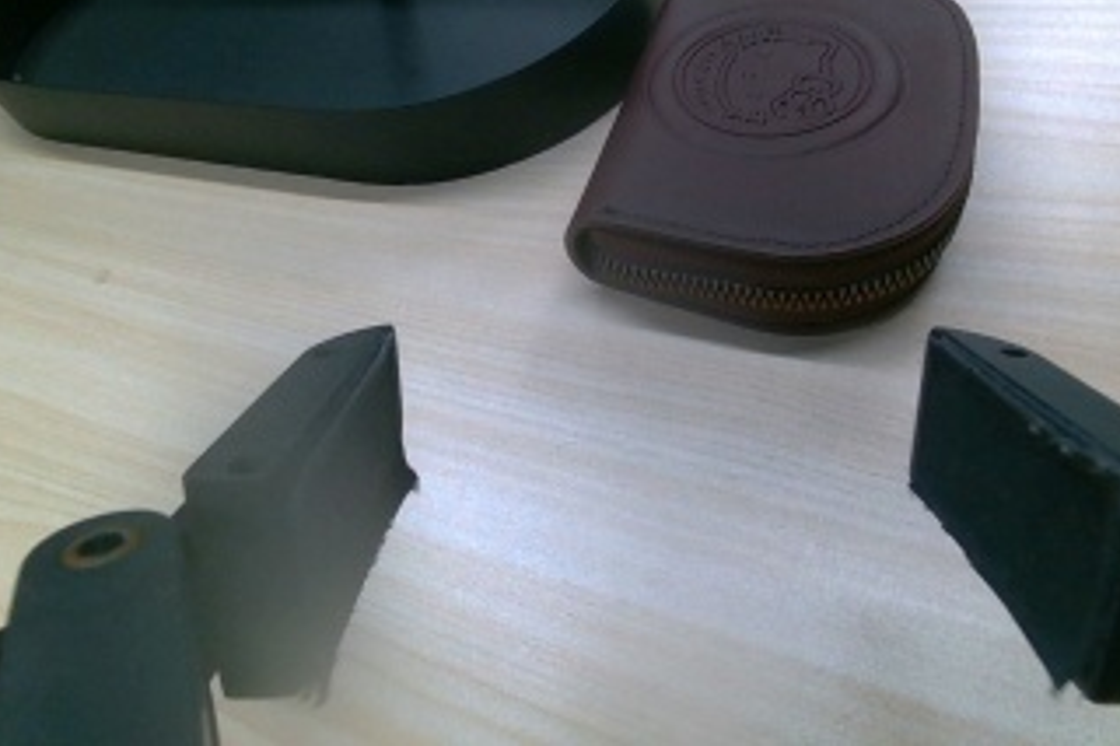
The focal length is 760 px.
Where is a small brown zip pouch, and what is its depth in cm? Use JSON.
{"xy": [768, 211], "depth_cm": 16.3}
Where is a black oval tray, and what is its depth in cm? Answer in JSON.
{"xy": [376, 43], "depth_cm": 27.6}
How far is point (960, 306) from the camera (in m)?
0.172
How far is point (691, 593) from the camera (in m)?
0.147
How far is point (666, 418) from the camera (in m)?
0.170
